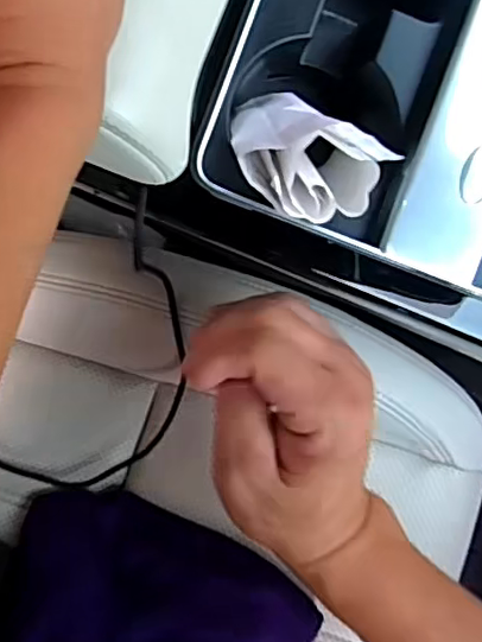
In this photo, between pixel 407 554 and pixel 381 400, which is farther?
pixel 381 400

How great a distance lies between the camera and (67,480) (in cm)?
46.0

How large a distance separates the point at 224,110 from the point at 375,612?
243mm

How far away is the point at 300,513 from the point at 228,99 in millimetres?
192

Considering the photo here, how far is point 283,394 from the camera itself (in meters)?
0.310

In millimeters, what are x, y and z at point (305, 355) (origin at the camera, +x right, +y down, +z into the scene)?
(28, 14, 320)

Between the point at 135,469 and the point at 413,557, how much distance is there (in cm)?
20.4

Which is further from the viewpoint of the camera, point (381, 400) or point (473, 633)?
point (381, 400)

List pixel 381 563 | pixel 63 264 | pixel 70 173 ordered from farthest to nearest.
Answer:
pixel 63 264, pixel 381 563, pixel 70 173

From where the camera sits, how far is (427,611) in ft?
1.126

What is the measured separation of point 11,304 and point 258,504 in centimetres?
17.6

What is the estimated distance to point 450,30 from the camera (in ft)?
1.094

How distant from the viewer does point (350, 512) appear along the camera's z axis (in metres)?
0.343

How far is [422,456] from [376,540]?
0.127m

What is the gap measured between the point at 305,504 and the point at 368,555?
0.054m

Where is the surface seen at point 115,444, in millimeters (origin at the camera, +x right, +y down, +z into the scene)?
(-85, 81, 469)

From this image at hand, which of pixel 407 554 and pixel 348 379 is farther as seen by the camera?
pixel 407 554

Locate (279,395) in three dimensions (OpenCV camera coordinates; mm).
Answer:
(16, 31, 311)

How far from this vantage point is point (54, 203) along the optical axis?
0.205 metres

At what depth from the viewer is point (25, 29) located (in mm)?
205

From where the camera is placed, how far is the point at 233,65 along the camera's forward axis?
1.029ft

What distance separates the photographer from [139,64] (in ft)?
0.942

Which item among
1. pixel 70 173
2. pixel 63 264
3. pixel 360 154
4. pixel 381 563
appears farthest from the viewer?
pixel 63 264
